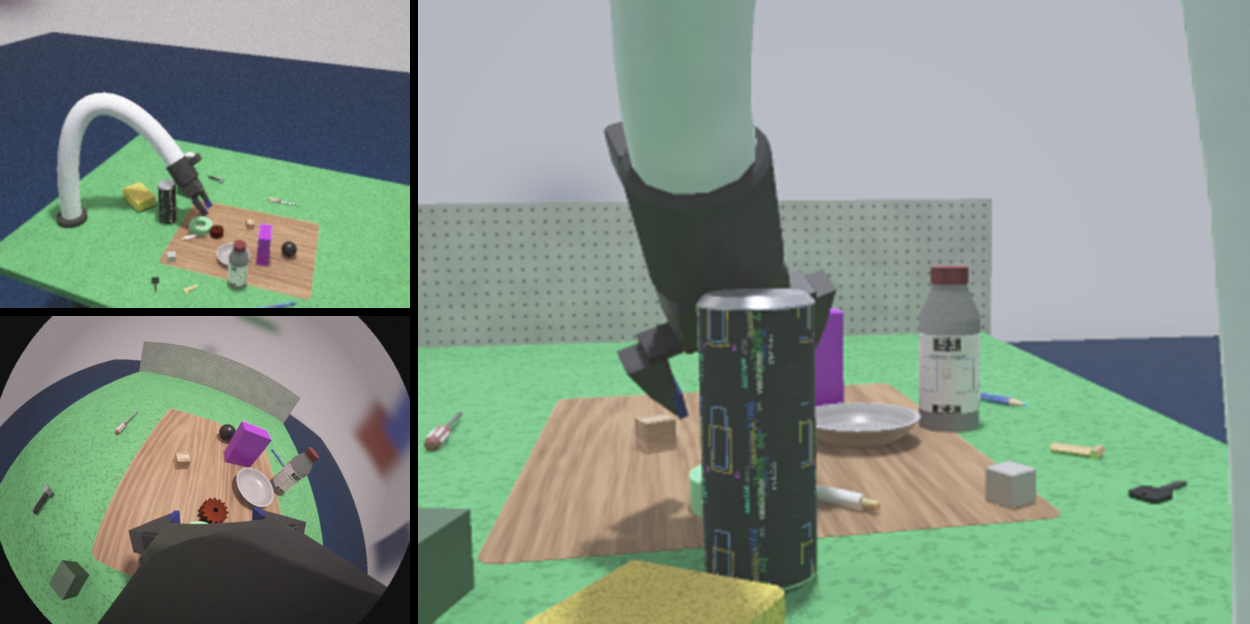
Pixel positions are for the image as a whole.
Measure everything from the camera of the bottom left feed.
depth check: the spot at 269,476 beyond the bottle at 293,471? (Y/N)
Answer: Y.
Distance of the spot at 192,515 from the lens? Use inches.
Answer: The camera is 7.7 inches from the spot at 192,515.
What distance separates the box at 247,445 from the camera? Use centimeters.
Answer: 24.8 centimeters from the camera.
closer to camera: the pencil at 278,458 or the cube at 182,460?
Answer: the cube
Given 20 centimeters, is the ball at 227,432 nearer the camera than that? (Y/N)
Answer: N.
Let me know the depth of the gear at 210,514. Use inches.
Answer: Approximately 7.1 inches.
